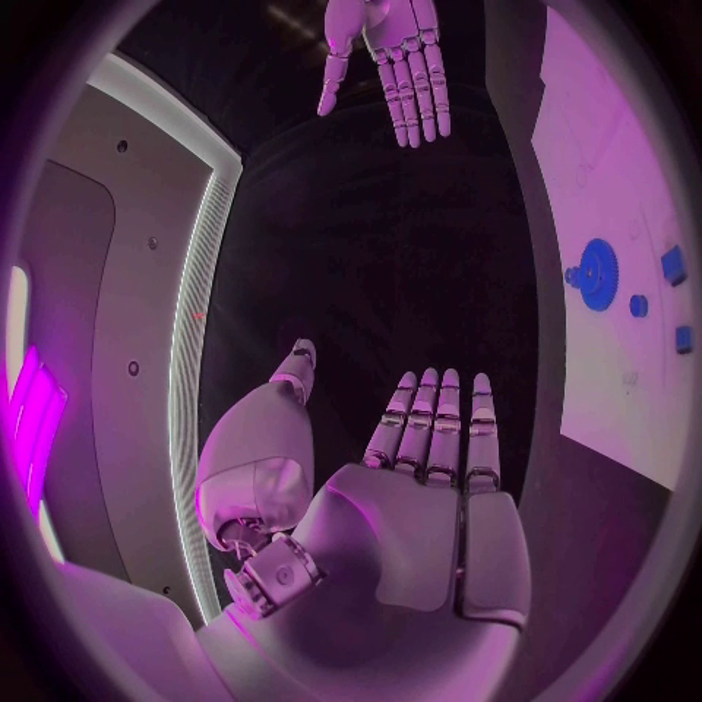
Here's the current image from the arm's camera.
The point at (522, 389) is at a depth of 45 cm.
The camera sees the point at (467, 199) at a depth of 56 cm.
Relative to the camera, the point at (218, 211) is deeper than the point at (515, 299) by 54 cm.
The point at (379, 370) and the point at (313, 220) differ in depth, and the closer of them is the point at (379, 370).
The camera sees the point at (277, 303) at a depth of 83 cm.
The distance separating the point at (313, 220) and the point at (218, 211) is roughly 83 cm.
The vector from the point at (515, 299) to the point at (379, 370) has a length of 48 cm.
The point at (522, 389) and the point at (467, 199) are 54 cm apart.
